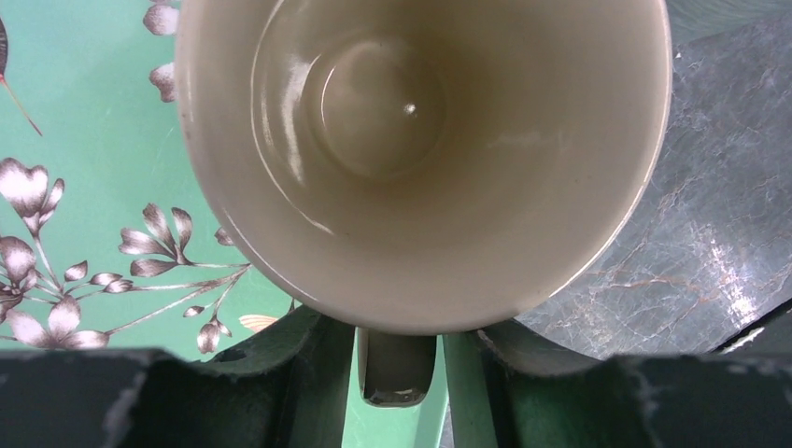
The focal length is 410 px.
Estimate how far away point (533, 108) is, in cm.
10.8
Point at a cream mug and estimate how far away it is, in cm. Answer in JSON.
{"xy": [424, 134], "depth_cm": 15.6}
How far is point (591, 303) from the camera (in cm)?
25.8
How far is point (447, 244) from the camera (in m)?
0.110
